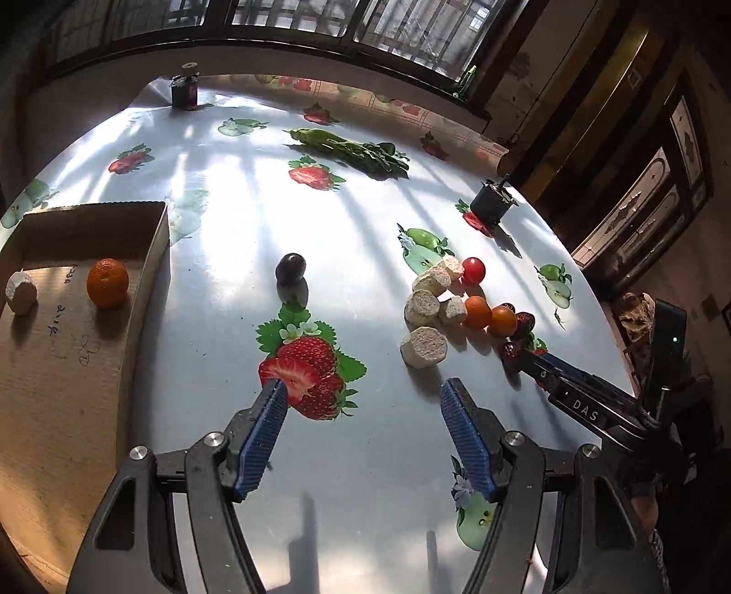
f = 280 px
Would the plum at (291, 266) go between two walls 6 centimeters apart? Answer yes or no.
Yes
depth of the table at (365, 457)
About 16.1 centimeters
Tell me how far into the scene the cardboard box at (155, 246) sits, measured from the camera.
About 15.7 centimeters
